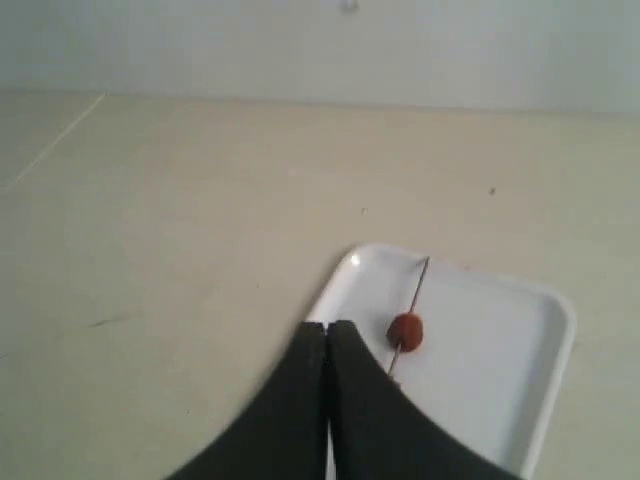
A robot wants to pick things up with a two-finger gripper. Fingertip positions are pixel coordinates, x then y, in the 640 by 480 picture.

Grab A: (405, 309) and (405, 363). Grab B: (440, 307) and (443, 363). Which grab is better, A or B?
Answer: A

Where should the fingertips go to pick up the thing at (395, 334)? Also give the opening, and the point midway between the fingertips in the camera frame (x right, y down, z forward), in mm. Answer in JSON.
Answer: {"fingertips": [[385, 324], [428, 347]], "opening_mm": 40, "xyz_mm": [70, 92, 392]}

